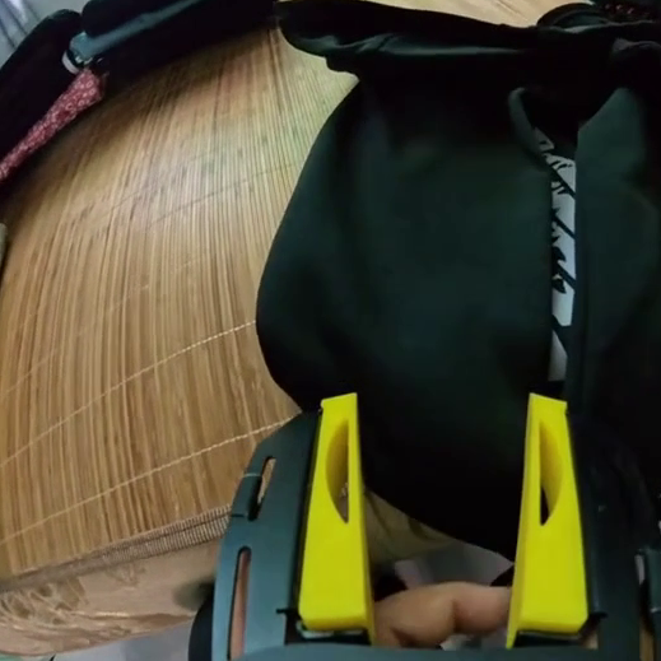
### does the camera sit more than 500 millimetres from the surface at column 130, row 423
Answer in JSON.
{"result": false}

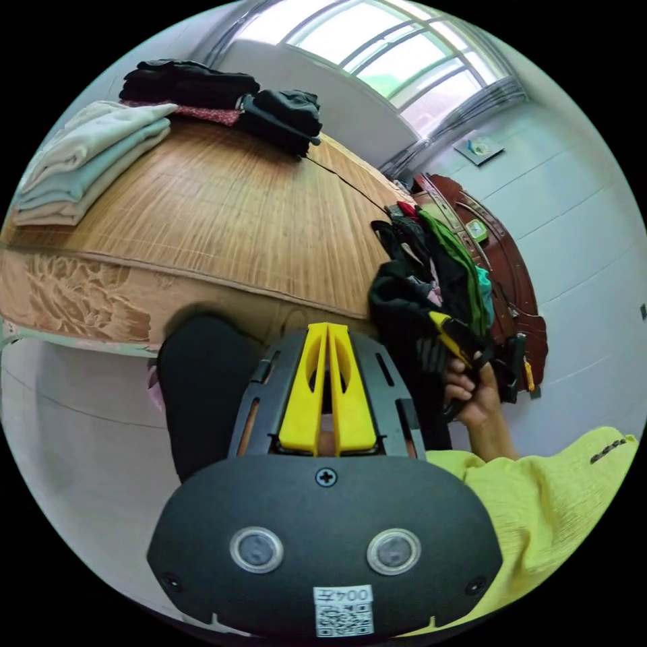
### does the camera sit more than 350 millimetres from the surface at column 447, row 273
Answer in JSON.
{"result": true}

